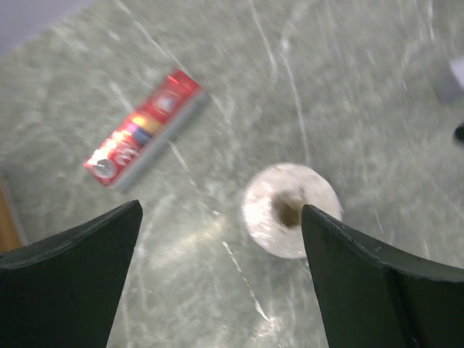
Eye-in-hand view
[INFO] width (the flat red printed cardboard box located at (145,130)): 6.7 centimeters.
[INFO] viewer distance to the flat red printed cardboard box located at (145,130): 40.3 centimeters.
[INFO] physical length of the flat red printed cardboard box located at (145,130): 19.6 centimeters.
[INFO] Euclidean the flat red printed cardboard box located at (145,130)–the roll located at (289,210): 23.6 centimeters.
